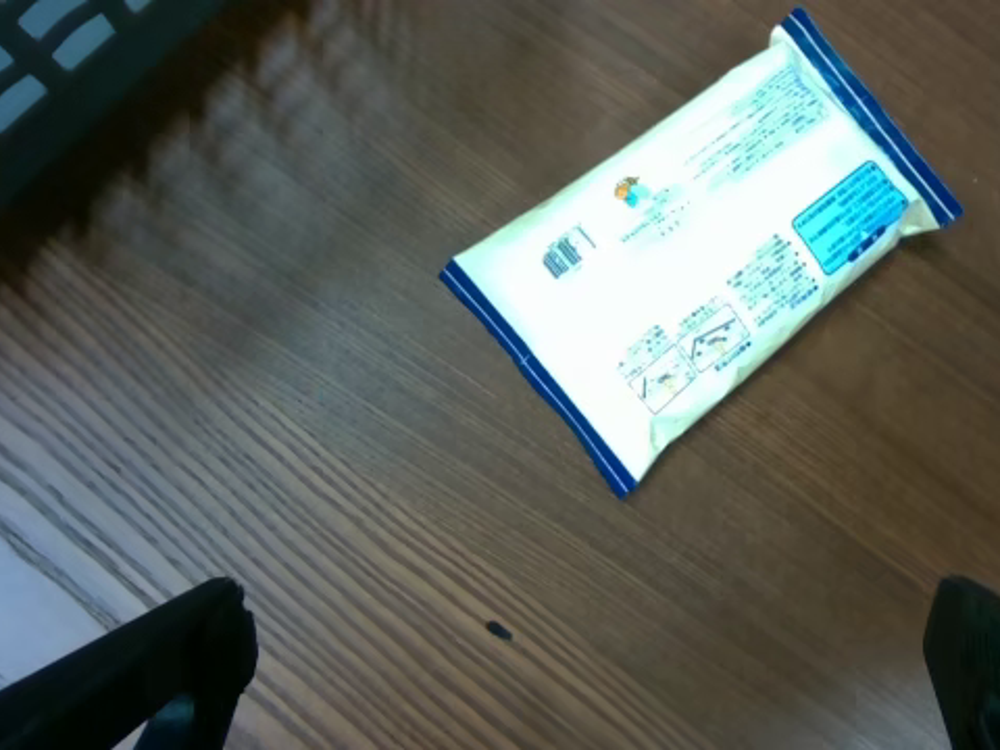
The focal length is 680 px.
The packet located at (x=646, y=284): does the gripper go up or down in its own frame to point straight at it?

down

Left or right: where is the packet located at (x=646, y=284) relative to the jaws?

right

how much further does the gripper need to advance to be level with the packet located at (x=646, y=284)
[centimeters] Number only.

24.2

